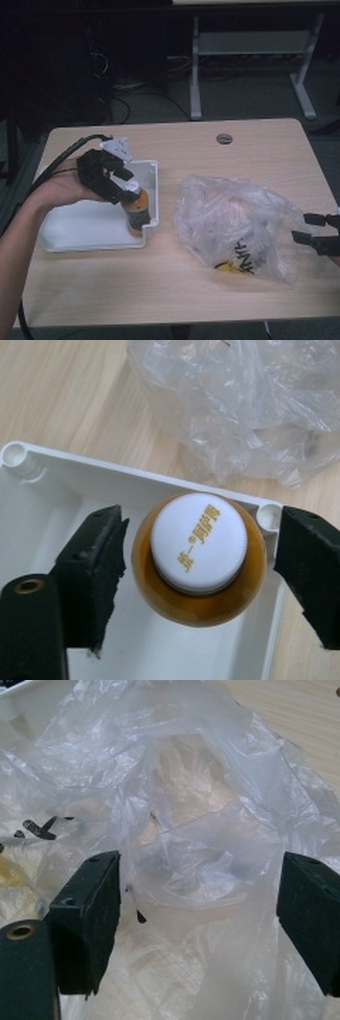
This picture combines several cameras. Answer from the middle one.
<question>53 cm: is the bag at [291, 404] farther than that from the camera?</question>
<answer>no</answer>
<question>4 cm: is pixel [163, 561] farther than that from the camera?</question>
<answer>yes</answer>
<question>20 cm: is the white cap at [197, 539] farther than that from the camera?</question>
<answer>no</answer>
